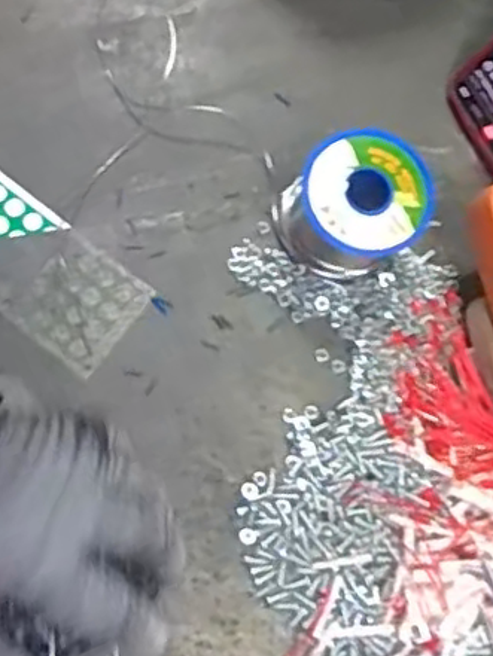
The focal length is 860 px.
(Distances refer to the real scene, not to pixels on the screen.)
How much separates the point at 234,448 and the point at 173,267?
10.4 cm

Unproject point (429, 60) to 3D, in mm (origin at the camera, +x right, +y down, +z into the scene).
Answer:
(111, -163, 523)

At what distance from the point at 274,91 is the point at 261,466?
21.8cm

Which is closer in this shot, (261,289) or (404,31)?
(261,289)

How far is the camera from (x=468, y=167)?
0.510 meters

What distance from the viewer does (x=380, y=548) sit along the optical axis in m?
0.456

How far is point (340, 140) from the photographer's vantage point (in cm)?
43.2

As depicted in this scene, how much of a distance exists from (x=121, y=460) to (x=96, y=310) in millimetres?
111

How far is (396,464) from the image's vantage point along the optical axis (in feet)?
1.514

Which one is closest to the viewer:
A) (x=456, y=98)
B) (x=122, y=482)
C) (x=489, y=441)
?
(x=122, y=482)

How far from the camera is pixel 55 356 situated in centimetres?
45.5

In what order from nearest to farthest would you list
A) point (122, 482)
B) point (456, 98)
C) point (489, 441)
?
point (122, 482) → point (489, 441) → point (456, 98)

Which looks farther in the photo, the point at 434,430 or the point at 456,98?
the point at 456,98

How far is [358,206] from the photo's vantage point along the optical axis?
1.406 ft

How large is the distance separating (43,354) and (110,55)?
18.1 centimetres

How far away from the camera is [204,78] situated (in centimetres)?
50.0

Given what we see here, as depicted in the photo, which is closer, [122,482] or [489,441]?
[122,482]

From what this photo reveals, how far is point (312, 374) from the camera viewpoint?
1.544 feet

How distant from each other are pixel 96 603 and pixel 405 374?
21.3 cm

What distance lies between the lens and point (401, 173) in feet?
1.426

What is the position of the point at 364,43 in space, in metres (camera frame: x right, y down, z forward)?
(0.072, -0.174, 0.522)

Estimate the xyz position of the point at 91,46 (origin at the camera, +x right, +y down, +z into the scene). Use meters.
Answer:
(-0.091, -0.166, 0.491)

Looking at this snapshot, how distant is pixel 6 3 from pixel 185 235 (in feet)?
0.580
